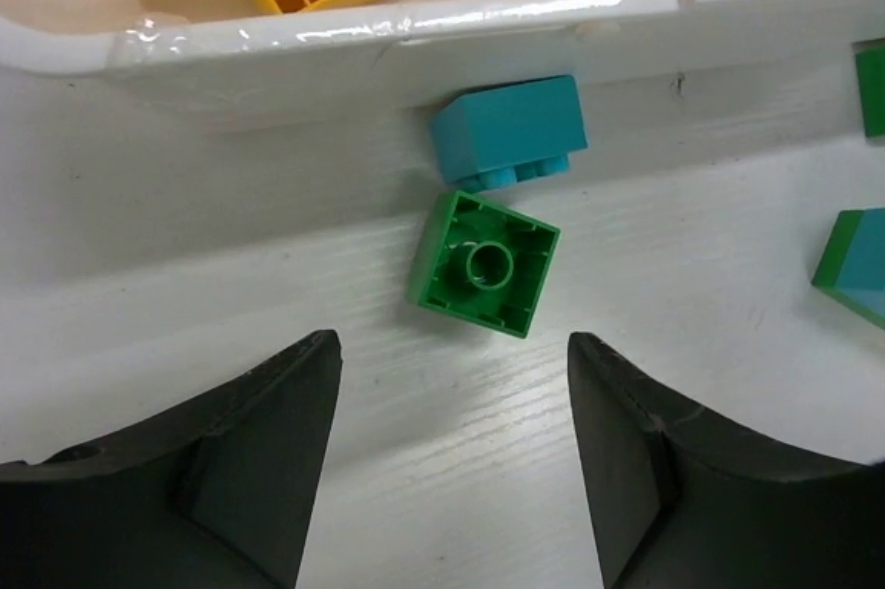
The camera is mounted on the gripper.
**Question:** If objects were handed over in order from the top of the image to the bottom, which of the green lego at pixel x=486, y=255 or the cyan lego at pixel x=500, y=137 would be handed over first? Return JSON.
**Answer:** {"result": "the cyan lego"}

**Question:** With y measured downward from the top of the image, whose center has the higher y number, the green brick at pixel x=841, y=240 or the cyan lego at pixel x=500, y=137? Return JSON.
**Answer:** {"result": "the green brick"}

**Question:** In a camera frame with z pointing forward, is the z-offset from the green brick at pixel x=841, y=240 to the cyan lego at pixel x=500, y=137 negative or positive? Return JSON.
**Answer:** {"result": "negative"}

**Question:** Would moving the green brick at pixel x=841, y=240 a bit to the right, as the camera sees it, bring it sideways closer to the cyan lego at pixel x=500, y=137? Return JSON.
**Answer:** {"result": "no"}

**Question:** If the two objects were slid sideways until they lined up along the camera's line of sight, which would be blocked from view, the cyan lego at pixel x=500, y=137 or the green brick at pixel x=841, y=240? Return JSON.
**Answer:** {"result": "the green brick"}

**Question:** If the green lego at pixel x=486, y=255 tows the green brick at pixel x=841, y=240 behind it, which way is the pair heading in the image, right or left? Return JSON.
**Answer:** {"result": "left"}

